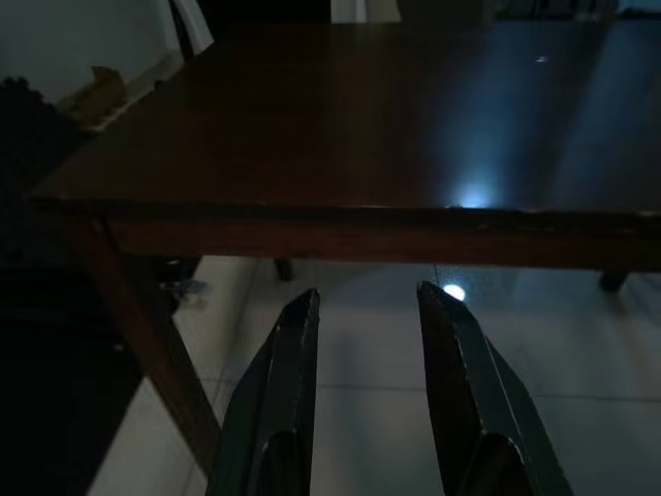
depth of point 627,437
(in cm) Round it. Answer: The depth is 85 centimetres.
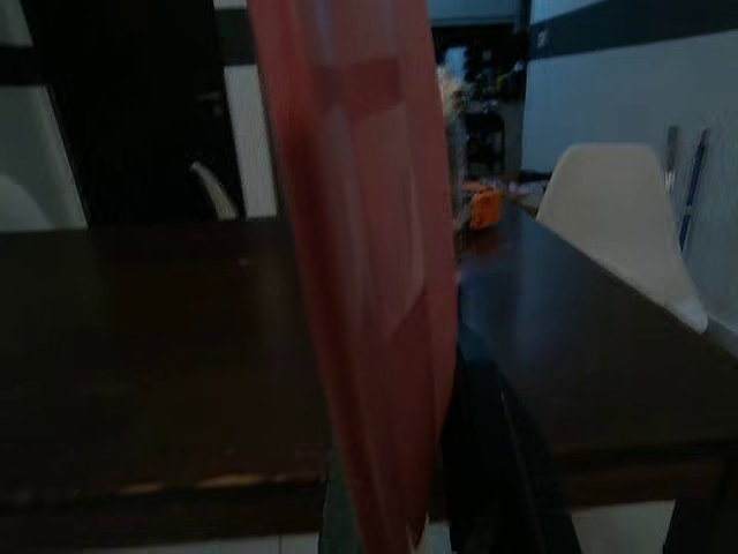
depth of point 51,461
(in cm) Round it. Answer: The depth is 32 centimetres.
